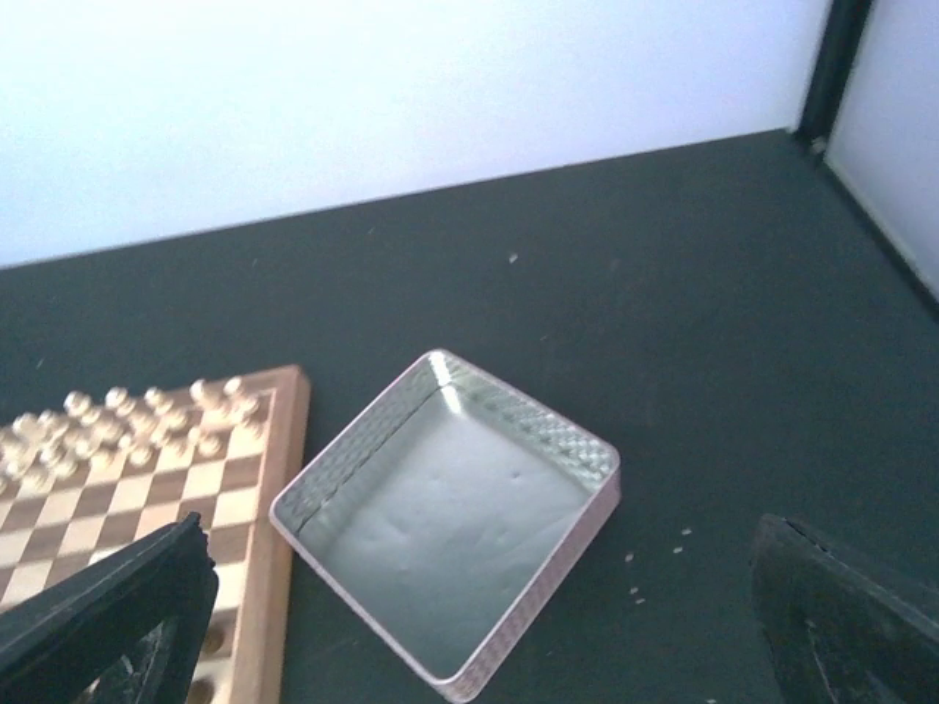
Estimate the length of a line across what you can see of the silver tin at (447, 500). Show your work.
Actual span ≈ 17.9 cm
Edges: (356, 419), (552, 593)
Apparent span = √((552 - 356)² + (593 - 419)²) = 262 px
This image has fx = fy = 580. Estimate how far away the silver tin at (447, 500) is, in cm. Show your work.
Depth = focal length × actual span / apparent span = 580 × 17.9 / 262 = 39.6 cm
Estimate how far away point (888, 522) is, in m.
0.346
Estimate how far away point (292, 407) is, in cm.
46.8
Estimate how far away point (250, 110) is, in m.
0.632
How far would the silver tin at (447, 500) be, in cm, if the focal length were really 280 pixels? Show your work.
Depth = focal length × actual span / apparent span = 280 × 17.9 / 262 = 19.1 cm
